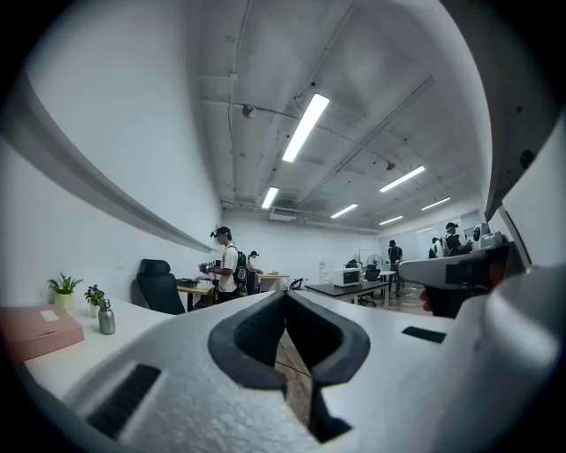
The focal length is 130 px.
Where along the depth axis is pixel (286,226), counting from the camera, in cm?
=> It's roughly 555.2 cm from the lens.
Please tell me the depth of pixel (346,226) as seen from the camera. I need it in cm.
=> I'd say 590.7 cm.
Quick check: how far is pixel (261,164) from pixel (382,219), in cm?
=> About 682.5 cm, straight-line.
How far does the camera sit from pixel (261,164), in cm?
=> It's 303.5 cm away.
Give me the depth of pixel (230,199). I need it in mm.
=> Around 4307 mm.
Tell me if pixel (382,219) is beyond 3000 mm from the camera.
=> Yes.
